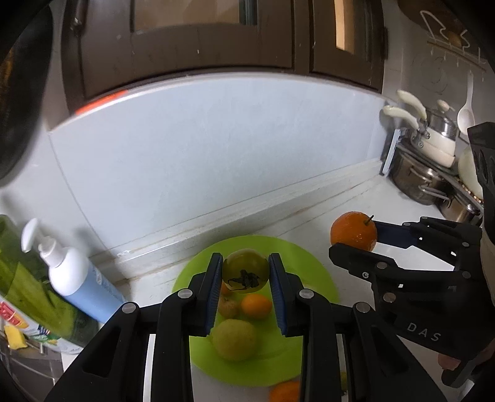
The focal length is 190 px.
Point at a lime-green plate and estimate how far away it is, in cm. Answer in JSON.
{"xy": [312, 269], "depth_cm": 25.3}
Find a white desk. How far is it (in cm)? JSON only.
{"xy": [356, 204], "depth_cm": 38.8}
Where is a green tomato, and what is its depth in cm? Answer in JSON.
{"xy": [246, 270], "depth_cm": 10.5}
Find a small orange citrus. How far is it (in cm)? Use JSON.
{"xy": [256, 305], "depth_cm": 20.1}
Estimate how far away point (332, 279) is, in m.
0.26
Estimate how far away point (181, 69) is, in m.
0.20
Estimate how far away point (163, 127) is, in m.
0.18
